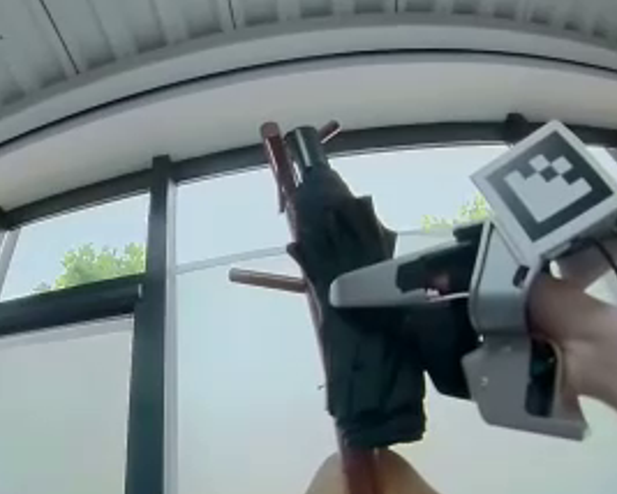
Where in the image do you see the umbrella, and how far from the camera (in m)? Answer: (370, 322), 0.256 m
How much distance separates the camera from the point at (84, 38) in m? Tell me briefly. Answer: About 1.215 m from the camera.
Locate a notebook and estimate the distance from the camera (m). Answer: I can't see the notebook here.
